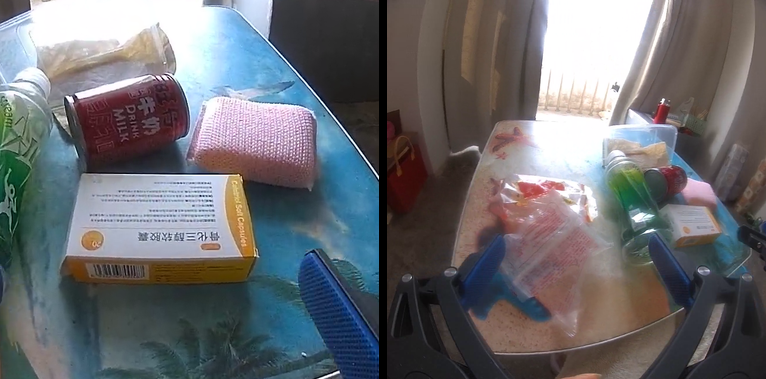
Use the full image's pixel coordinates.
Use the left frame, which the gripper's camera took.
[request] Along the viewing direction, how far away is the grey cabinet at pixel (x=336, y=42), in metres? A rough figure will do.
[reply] 1.01 metres
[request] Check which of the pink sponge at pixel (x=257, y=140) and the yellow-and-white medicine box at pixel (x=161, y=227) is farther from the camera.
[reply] the pink sponge
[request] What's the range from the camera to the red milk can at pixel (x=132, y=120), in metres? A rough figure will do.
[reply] 0.28 metres
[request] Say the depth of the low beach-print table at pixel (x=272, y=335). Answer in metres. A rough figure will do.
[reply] 0.20 metres
